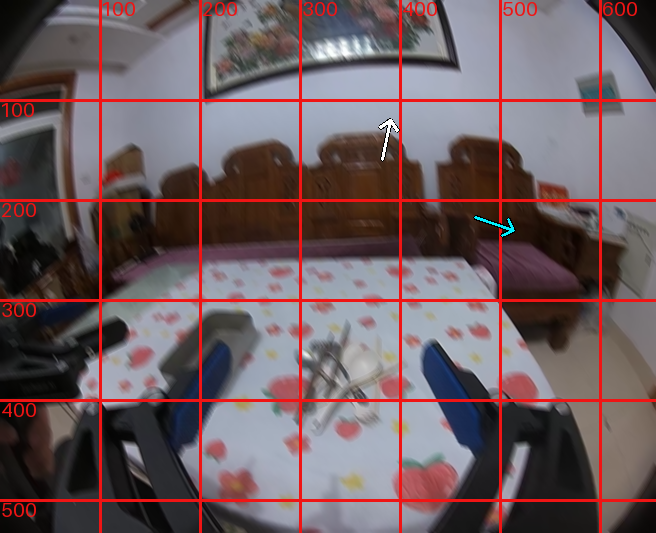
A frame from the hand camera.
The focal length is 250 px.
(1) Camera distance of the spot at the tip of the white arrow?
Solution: It's roughly 129 cm from the lens.
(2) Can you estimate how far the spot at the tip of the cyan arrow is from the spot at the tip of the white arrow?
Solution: Around 101 cm, point to point.
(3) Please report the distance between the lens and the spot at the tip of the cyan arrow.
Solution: I'd estimate 123 cm.
